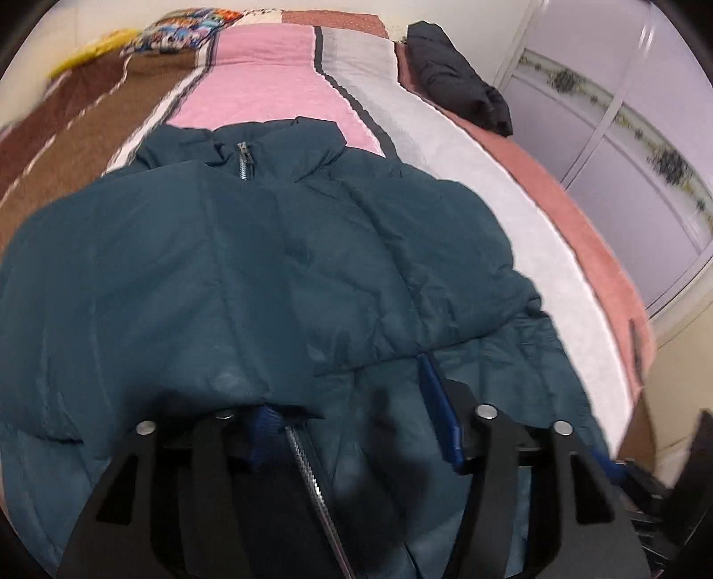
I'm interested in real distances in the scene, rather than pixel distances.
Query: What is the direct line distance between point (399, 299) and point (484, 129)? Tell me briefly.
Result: Estimated: 84.6 cm.
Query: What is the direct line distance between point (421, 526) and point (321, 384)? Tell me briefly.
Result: Estimated: 11.4 cm.
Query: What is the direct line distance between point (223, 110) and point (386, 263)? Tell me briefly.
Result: Estimated: 41.5 cm.
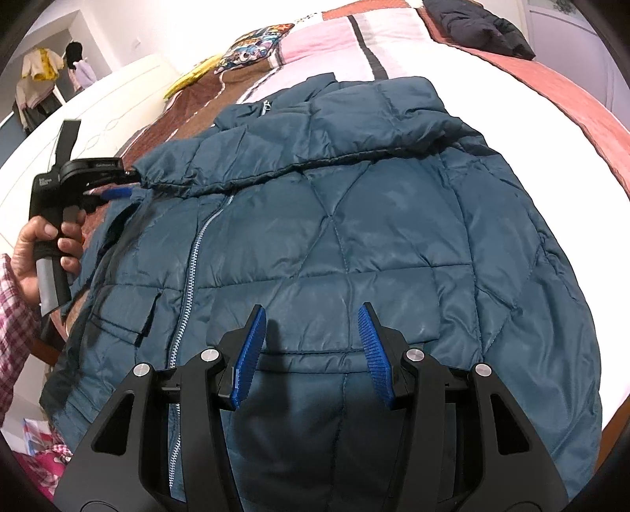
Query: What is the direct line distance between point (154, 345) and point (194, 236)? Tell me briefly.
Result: Estimated: 10.7 cm.
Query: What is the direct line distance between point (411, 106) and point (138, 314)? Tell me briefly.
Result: Estimated: 32.5 cm.
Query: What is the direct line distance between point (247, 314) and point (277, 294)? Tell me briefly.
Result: Estimated: 2.4 cm.
